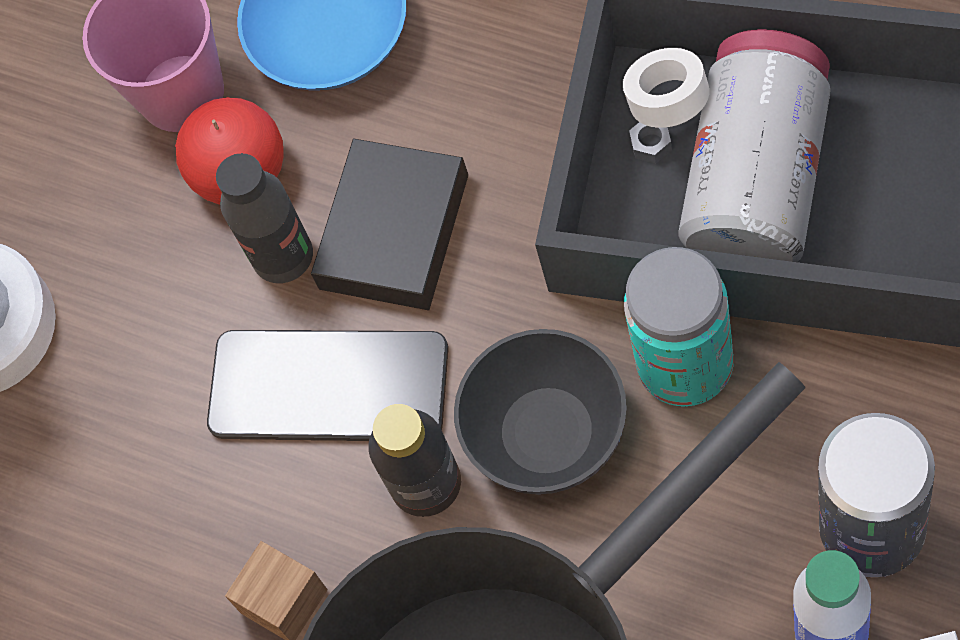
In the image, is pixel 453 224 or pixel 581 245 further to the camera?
pixel 453 224

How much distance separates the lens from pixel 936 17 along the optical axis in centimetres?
142.9

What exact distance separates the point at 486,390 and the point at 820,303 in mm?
221

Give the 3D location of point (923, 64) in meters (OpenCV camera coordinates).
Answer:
(0.296, -0.171, 1.475)

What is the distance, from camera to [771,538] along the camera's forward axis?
1388mm

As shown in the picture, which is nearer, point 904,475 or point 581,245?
point 904,475

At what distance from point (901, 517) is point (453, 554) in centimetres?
26.8

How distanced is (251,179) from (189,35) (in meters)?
0.20

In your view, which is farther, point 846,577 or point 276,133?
point 276,133

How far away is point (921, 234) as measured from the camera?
145.0cm

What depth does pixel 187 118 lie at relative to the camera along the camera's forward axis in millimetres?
1503

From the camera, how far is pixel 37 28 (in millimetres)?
1616

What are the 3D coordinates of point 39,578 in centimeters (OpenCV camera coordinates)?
(-28.9, 16.9, 144.8)

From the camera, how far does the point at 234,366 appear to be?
147.8cm

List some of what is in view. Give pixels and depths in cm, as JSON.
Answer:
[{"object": "box", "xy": [390, 224], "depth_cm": 148.0}]

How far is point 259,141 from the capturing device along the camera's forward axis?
58.49 inches

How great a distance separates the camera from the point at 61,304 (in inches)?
60.01

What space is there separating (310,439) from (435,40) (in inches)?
12.11
